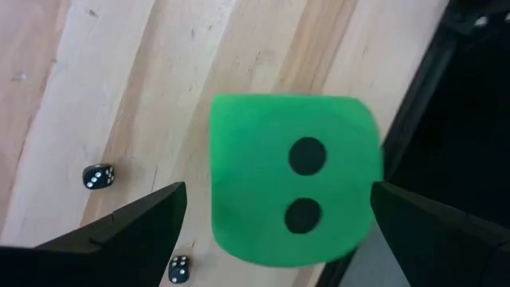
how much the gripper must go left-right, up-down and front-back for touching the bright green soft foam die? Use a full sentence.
The three-part move needed to put the fingertips on the bright green soft foam die is 0.7 cm to the right, 1.2 cm up and 0.4 cm forward.

